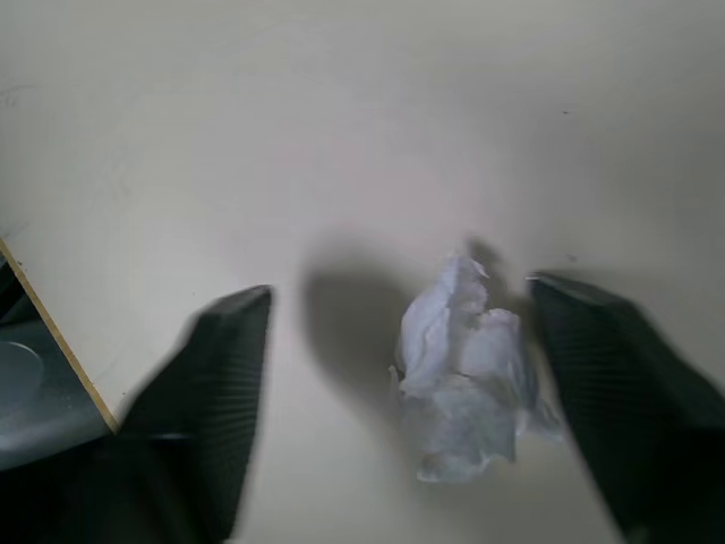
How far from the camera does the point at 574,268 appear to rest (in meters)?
0.102

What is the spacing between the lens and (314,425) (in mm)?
110

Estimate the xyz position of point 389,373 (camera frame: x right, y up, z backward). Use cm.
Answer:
(0.8, -2.4, -10.8)

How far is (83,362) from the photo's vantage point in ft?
0.428

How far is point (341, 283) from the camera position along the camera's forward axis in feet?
0.377

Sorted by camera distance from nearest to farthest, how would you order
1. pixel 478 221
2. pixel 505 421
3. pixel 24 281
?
pixel 505 421 → pixel 478 221 → pixel 24 281

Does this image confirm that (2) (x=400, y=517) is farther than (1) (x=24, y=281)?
No

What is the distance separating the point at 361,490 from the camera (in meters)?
0.104

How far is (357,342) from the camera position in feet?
0.363

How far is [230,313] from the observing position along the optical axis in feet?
0.261

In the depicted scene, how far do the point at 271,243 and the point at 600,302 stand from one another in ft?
0.265

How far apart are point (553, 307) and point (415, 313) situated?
0.031 meters

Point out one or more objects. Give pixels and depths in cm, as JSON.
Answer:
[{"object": "crumpled paper wad", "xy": [468, 368], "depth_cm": 9.6}]

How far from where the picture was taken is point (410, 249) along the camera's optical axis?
11.2 cm

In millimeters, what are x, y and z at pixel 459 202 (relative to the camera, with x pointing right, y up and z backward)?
(26, 18, -111)

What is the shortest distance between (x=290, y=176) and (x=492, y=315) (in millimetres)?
66

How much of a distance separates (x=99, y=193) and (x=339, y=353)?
0.092 metres

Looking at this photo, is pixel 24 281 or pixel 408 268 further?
pixel 24 281
